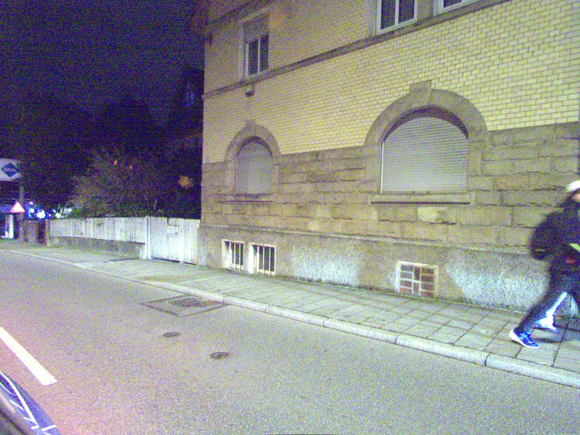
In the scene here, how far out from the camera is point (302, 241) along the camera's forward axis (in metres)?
8.15

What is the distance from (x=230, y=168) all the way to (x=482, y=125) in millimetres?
6553

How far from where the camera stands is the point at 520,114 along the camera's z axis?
207 inches

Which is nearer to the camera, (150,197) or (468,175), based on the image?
(468,175)

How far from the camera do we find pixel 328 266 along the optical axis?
25.1ft

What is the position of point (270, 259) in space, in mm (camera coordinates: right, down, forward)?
(-465, 1005, 9032)

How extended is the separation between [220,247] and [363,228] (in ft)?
15.6

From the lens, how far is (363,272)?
699 cm

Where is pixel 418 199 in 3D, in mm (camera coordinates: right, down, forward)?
(2269, -313, 6286)

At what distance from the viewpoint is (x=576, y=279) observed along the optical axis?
3.60 metres

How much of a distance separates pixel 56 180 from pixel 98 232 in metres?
15.2

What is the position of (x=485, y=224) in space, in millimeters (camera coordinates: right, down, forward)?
(3080, 113, 5554)

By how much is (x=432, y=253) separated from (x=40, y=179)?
32596 millimetres

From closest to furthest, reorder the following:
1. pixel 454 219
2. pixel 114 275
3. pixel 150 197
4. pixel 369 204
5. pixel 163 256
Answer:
pixel 454 219, pixel 369 204, pixel 114 275, pixel 163 256, pixel 150 197

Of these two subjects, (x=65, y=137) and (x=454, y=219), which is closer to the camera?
(x=454, y=219)

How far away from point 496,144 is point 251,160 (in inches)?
241

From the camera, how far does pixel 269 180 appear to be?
9.35 meters

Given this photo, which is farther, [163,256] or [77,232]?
[77,232]

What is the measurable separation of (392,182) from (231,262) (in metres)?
5.42

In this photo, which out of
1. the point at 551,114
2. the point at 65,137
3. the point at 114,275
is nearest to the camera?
the point at 551,114

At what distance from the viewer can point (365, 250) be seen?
7.01 m

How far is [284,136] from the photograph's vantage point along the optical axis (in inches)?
342

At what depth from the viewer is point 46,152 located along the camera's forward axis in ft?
92.9
